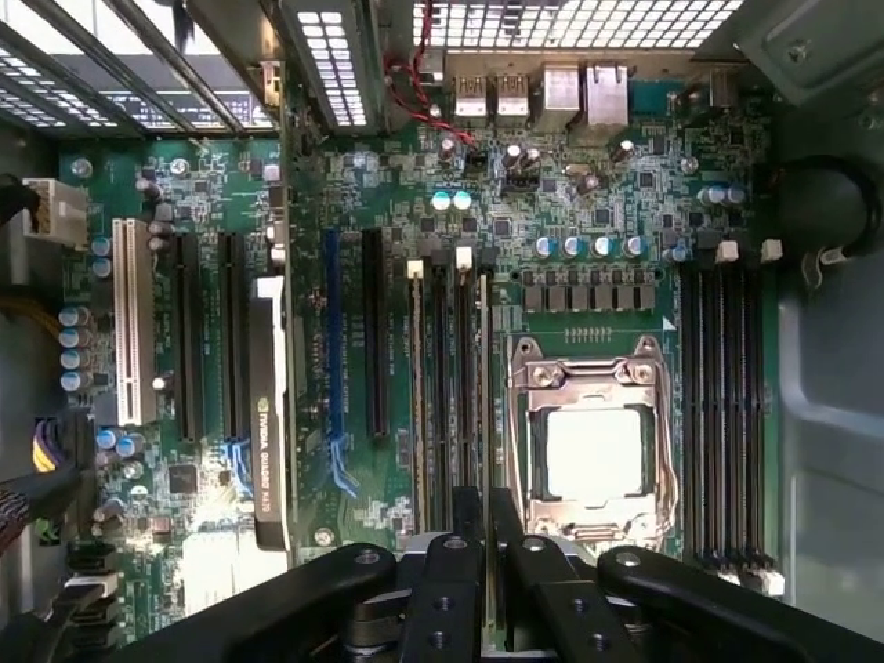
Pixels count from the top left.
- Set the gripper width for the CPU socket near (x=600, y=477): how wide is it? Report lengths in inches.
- 2.9 inches
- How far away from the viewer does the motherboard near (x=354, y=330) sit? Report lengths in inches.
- 9.5 inches
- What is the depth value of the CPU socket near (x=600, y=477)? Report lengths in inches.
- 9.5 inches
